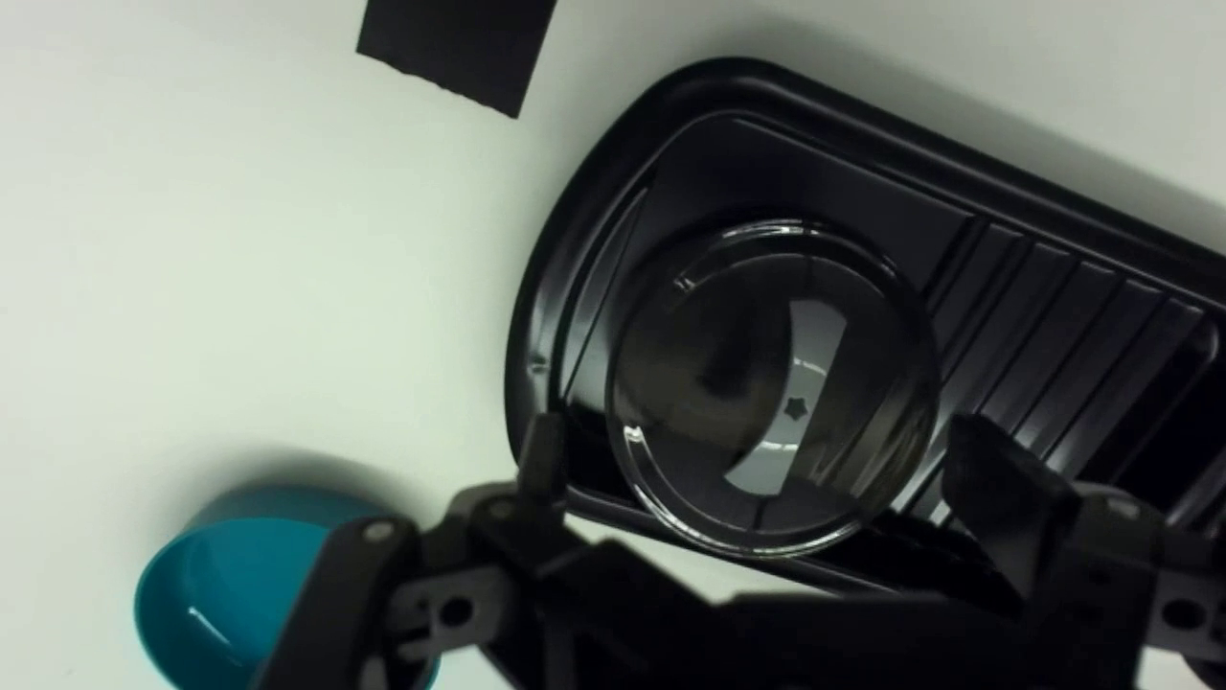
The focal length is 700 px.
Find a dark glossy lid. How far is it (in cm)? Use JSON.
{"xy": [777, 379], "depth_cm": 22.5}
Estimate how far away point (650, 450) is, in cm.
23.3
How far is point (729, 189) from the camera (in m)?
0.21
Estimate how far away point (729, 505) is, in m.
0.24
